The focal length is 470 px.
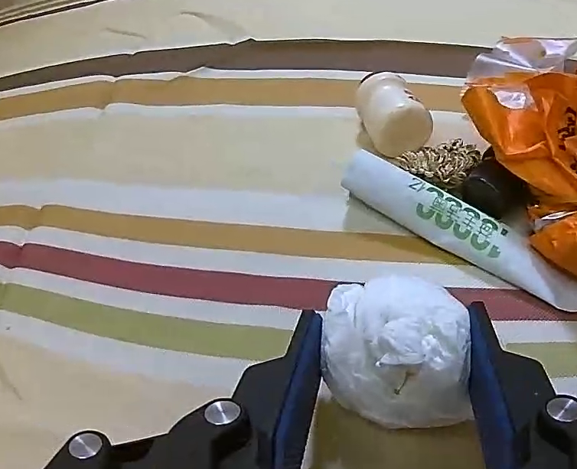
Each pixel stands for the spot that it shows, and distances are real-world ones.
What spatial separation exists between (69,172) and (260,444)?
18.1cm

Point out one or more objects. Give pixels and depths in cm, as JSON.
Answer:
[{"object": "small cream bottle", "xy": [393, 122], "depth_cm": 17.3}, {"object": "rolled paper tube", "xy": [447, 221], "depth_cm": 15.0}, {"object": "white crumpled paper ball", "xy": [397, 355], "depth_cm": 10.4}, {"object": "orange plastic bag", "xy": [569, 167], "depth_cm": 13.0}, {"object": "striped tablecloth", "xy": [79, 167], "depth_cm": 21.2}]

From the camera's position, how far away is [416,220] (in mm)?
155

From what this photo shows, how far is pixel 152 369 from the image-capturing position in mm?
142

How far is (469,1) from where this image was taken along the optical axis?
11.07 inches

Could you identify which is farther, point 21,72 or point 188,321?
point 21,72

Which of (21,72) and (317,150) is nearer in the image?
(317,150)

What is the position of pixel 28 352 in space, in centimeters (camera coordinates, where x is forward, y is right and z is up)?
(15.0, -9.8, -4.3)

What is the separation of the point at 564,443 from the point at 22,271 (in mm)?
194

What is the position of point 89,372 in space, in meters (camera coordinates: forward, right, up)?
(0.143, -0.068, -0.046)

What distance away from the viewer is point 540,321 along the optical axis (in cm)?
13.1

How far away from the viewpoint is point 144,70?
26.5 cm

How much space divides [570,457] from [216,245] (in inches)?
5.31

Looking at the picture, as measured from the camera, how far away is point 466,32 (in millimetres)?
250

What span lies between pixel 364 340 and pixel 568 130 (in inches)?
3.80

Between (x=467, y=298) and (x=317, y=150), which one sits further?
(x=317, y=150)

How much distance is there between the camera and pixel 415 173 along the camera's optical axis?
16.6 centimetres

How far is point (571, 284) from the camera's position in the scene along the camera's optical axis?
0.433 feet
